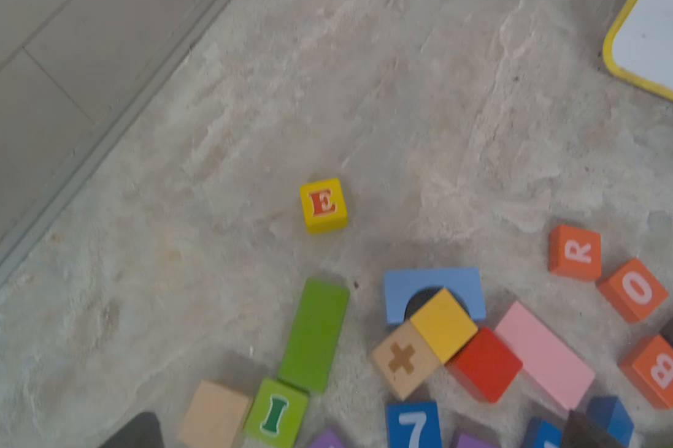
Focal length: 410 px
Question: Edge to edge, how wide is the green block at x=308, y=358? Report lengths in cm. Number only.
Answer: 2.8

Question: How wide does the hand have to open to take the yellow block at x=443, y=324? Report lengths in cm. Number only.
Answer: 2.8

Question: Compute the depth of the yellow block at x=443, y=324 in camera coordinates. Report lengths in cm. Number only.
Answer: 23.9

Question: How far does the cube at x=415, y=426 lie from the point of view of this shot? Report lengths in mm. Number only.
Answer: 230

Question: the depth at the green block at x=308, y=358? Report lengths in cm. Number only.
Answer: 24.3

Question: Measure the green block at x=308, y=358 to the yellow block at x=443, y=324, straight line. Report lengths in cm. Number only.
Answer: 8.1

